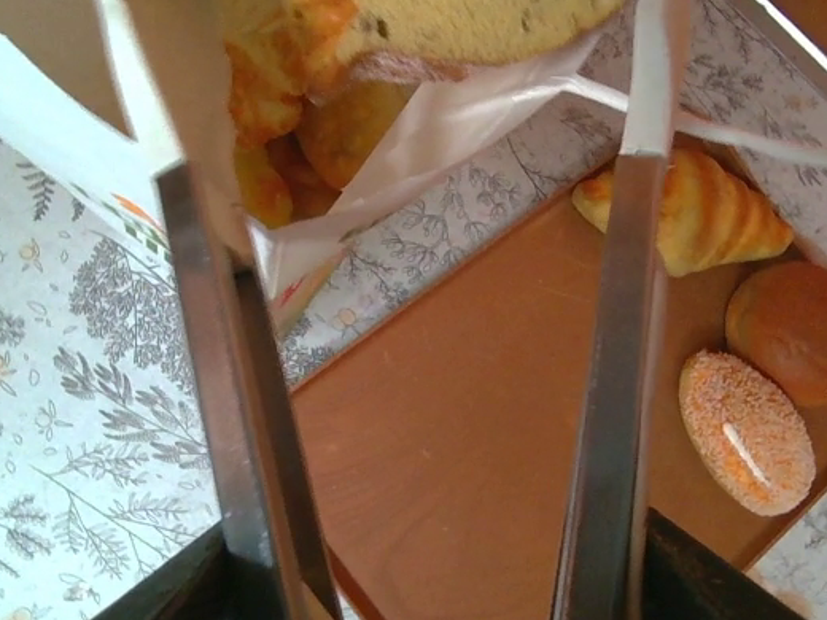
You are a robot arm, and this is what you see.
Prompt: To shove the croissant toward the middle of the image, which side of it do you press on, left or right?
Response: right

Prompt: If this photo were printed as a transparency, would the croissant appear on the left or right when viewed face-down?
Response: left

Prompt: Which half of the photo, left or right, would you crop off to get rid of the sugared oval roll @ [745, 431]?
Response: right

